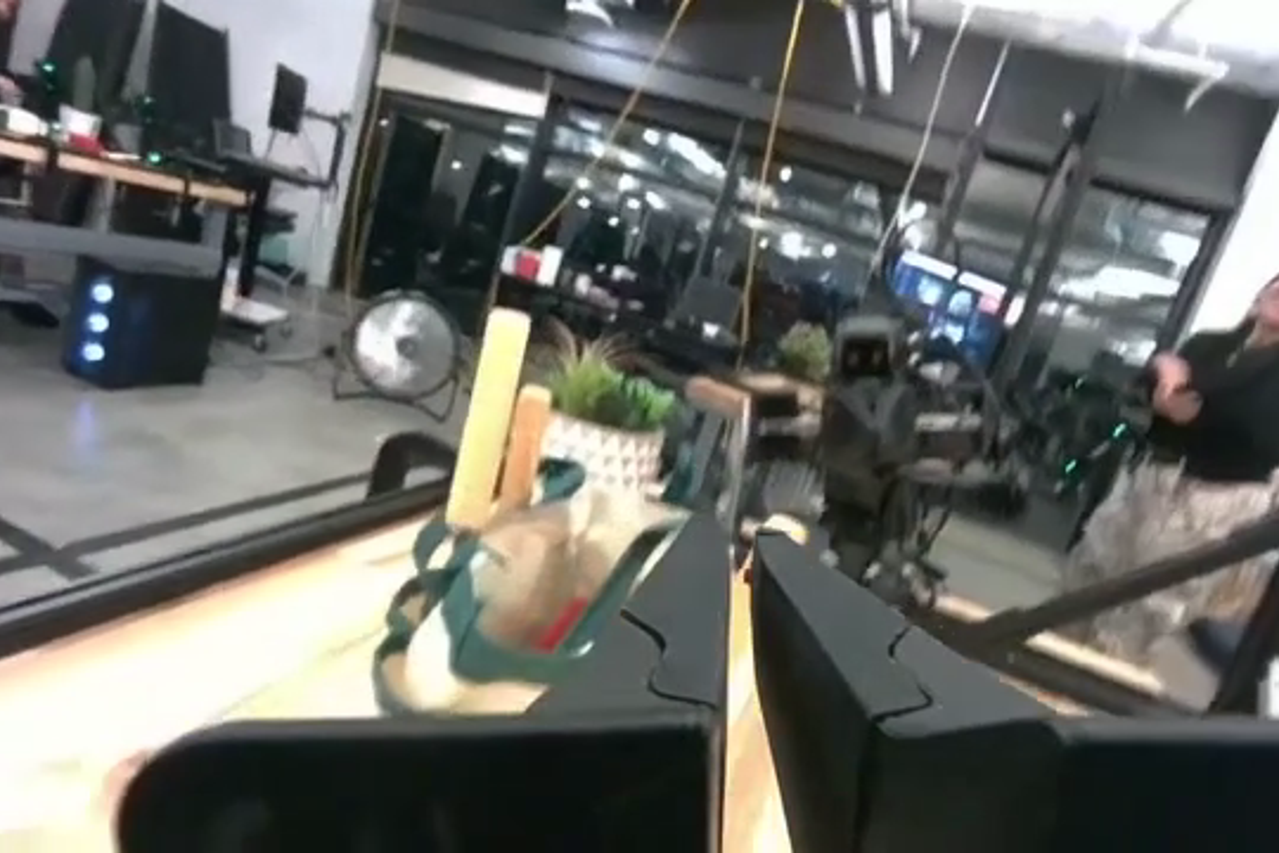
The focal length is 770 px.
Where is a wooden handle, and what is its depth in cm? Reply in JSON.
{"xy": [505, 340], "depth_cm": 31.5}
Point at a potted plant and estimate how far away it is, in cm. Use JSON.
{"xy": [612, 406], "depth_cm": 67.6}
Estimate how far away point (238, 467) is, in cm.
268.0
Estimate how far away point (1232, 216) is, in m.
4.764
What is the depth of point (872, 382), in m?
0.686
